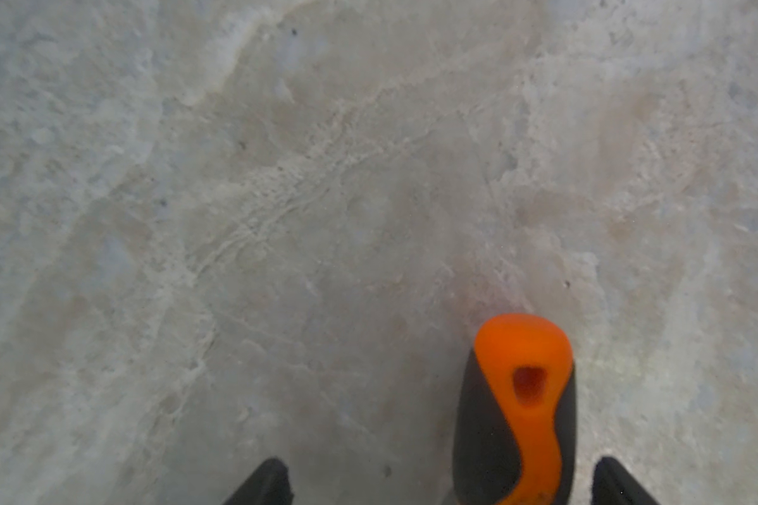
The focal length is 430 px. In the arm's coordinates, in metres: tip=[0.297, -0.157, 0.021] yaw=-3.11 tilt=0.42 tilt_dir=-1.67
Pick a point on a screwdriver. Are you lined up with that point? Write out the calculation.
Screwdriver: pixel (514, 459)
Where the gripper would land: (435, 453)
Offset right in the image: about 0.014 m
Offset up in the image: about 0.012 m
Image right, in the arm's axes = (cos(yaw), sin(yaw)) = (cos(-3.11), sin(-3.11)) = (-1.000, -0.032)
Image up, in the arm's axes = (-sin(yaw), cos(yaw)) = (0.032, -1.000)
Move = offset right * image right + offset up * image up = 0.014 * (-1.000, -0.032) + 0.012 * (0.032, -1.000) = (-0.014, -0.012) m
Target = tip + move = (0.297, -0.157) + (-0.014, -0.012) = (0.283, -0.169) m
Distance to move = sqrt((-0.014)^2 + (-0.012)^2) = 0.018 m
Lined up (within 0.02 m)? 0.018 < 0.02, so yes
